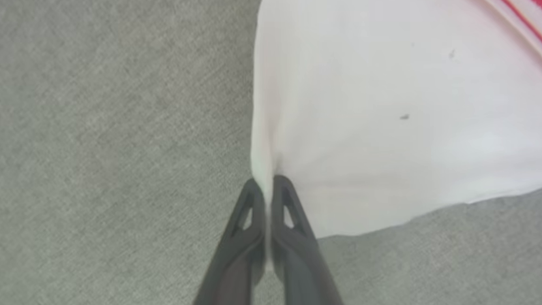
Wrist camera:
Input: Distance of the spot at (486, 41) from the lens?
Output: About 5.0 inches.
Input: How far into the scene is the spot at (192, 23), counting from the camera?
Output: Estimated at 5.8 inches.
Input: How far into the scene is the spot at (444, 122), counting from the camera?
Output: Roughly 5.2 inches from the viewpoint.
Input: What distance separates the spot at (96, 111) from the camera?
Output: I'd estimate 6.2 inches.
Input: What's the distance from my viewpoint to the spot at (444, 138)?
Output: 5.2 inches, roughly.
Input: What depth does the camera see the spot at (475, 97) at?
Output: Maybe 5.1 inches.
Input: Need depth of the spot at (274, 144) from the camera.
Output: Depth: 5.1 inches.
